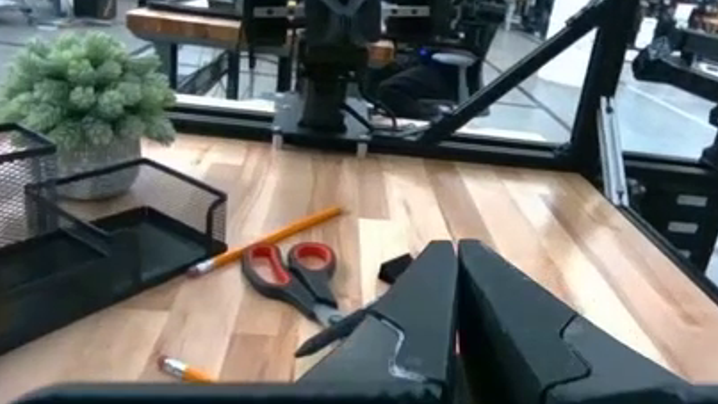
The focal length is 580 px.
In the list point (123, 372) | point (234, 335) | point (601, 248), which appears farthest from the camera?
point (601, 248)

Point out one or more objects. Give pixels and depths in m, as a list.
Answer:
- scissors [285,273]: 0.456 m

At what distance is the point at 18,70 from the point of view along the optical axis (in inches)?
19.77

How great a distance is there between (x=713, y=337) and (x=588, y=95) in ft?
1.285

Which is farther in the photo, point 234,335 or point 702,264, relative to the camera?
point 702,264

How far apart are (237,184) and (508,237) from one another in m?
0.284

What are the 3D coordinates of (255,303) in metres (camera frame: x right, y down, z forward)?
(-0.072, 0.072, 0.425)

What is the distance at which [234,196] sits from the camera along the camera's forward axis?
1.925 ft

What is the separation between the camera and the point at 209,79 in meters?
2.342

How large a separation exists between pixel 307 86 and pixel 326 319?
1.289ft

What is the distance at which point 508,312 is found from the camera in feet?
0.245

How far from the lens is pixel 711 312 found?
474 mm

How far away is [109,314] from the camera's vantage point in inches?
15.70

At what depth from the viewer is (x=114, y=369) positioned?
0.354 metres

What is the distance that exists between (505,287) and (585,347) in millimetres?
19

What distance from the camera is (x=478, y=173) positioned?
72.5cm

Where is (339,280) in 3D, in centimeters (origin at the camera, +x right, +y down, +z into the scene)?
(-1.4, 6.2, 46.6)

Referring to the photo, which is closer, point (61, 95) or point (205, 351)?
point (205, 351)
